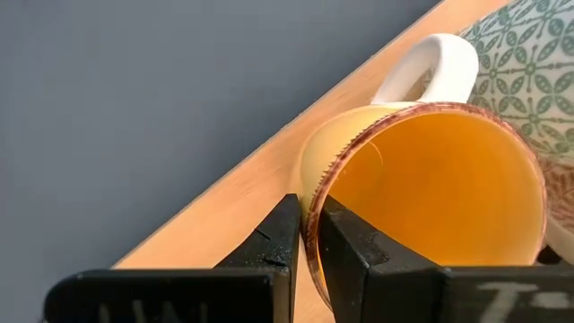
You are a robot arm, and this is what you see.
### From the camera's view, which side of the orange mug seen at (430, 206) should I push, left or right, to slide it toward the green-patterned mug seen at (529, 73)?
left

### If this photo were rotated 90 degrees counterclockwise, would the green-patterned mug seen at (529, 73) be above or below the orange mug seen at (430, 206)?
above

